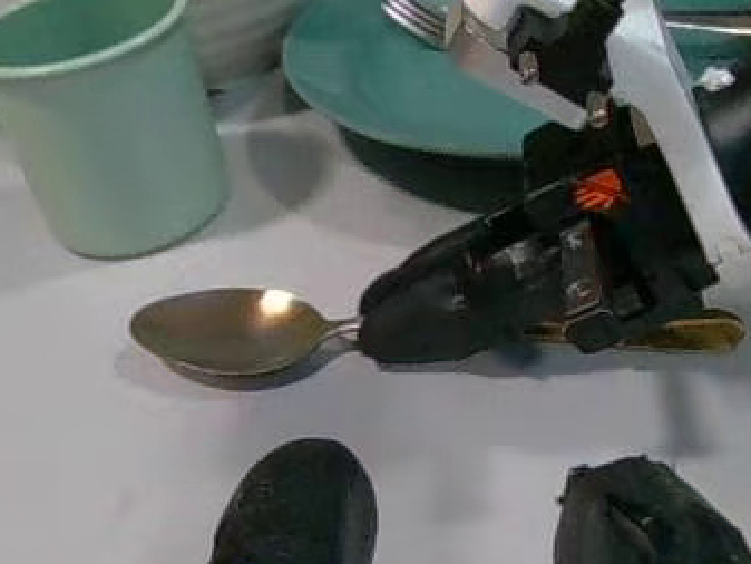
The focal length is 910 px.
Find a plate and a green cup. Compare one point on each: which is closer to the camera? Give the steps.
Plate: at (353, 65), depth ≈ 40.3 cm
Green cup: at (81, 74), depth ≈ 29.6 cm
Compare the depths: 29.6 < 40.3
Answer: green cup
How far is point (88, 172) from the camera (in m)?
0.325
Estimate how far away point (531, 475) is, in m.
0.250
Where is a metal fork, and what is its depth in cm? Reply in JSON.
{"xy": [417, 18], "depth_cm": 42.8}
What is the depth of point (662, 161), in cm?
21.9
